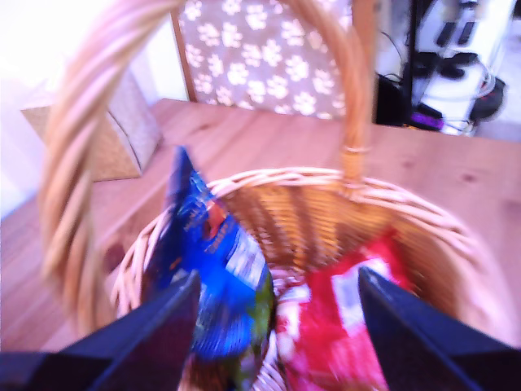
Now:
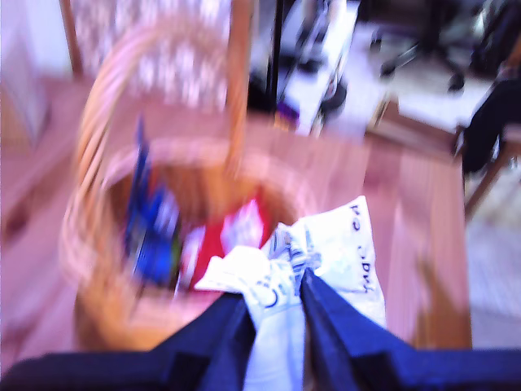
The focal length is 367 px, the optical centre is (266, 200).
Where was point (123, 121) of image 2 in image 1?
[230, 139]
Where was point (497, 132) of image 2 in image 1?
out of view
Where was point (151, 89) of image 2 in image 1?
[262, 101]
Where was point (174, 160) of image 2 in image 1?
[268, 183]
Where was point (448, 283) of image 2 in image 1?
out of view
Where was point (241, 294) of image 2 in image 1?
moved
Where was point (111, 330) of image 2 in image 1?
out of view
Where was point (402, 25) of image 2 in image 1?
out of view
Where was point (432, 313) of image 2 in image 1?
out of view
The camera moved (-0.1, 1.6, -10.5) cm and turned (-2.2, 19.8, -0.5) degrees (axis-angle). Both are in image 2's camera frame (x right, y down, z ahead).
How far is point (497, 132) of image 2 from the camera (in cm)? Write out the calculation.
In image 1: out of view, so can't triangulate
Depth by eye ≈ 114.8 cm
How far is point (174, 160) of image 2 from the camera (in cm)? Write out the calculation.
In image 1: (268, 183)
Lens distortion: small
Without the rotation = (268, 183) rotated by (2.2, -19.8, 0.5) degrees = (136, 167)
Disparity in x = 136 - 174 = -38 px
Pixels from centre = 136 - 266 = -130 px
Depth = (focal length × move right - pixels from centre × move ahead) / disparity = (367 × (-0.1) - (-130) × (-10.5)) / (-38) = (-36.7 - 1365) / (-38) = -1401.7 / (-38) = 36.9 cm
